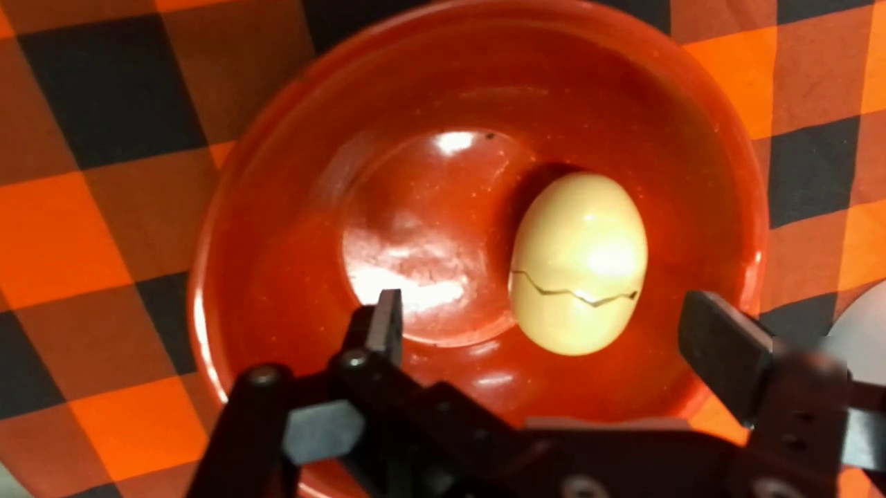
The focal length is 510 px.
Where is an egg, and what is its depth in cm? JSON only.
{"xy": [578, 241], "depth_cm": 16.0}
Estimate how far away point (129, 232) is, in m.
0.174
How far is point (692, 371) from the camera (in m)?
0.168
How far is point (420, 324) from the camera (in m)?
0.206
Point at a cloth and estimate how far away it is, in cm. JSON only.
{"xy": [111, 90], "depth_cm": 15.7}
